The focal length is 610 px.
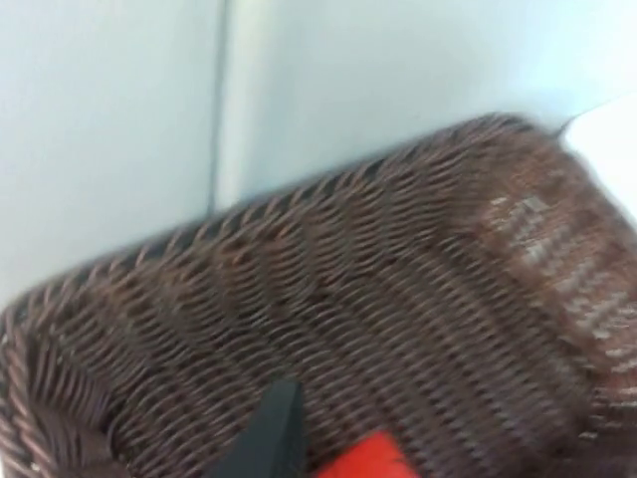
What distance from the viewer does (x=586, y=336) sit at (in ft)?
1.055

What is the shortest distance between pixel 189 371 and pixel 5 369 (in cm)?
8.7

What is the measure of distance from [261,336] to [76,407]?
0.091 meters

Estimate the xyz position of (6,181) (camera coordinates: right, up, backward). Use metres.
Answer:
(-0.092, 0.020, -0.180)

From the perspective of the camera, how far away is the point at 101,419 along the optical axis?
0.259m

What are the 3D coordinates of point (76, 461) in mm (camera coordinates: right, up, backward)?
(-90, -77, -224)

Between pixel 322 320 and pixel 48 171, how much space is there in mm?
161

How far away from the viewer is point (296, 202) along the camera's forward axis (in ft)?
0.881

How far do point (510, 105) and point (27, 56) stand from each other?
0.905ft

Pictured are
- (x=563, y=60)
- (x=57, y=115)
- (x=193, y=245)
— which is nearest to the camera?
(x=57, y=115)

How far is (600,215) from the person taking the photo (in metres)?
0.310

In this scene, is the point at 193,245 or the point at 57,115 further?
the point at 193,245

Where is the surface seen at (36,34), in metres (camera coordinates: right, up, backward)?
(-0.068, 0.052, -0.147)

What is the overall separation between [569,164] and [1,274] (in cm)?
26.5

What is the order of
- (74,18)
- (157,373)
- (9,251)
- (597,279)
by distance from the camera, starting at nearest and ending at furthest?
(74,18) → (9,251) → (157,373) → (597,279)

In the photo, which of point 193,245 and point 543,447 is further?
point 543,447

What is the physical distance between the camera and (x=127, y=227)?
0.236 meters

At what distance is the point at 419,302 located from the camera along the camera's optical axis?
1.062 feet

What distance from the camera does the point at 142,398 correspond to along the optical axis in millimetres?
272

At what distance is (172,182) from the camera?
0.751 feet

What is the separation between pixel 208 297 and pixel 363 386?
0.088m

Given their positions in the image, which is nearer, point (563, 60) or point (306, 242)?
point (306, 242)

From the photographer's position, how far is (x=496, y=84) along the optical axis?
322 millimetres
